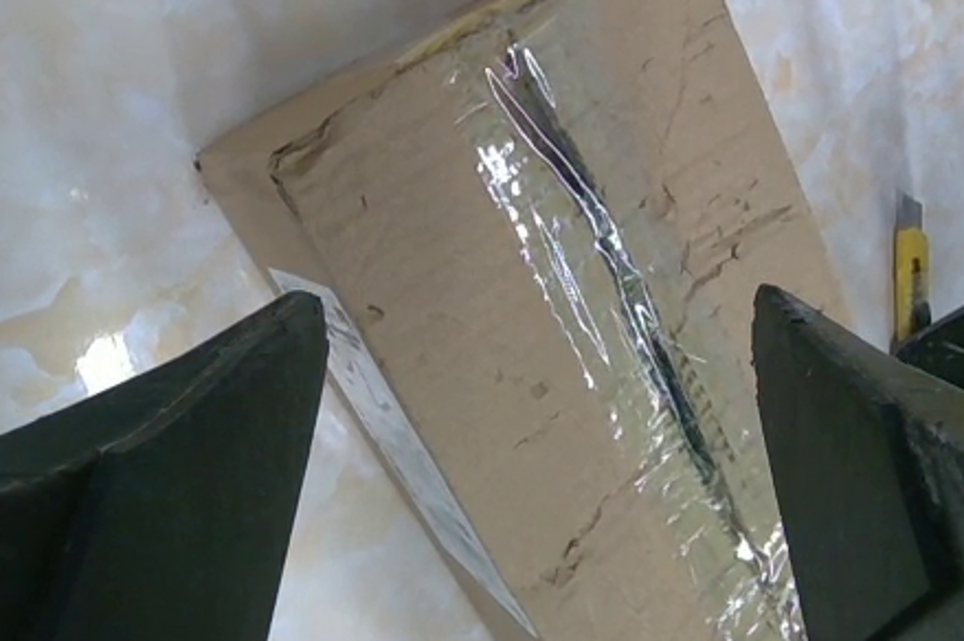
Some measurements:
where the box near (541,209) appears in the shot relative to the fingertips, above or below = Above.
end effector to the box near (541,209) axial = 3.3 in.
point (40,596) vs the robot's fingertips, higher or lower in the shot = Lower.
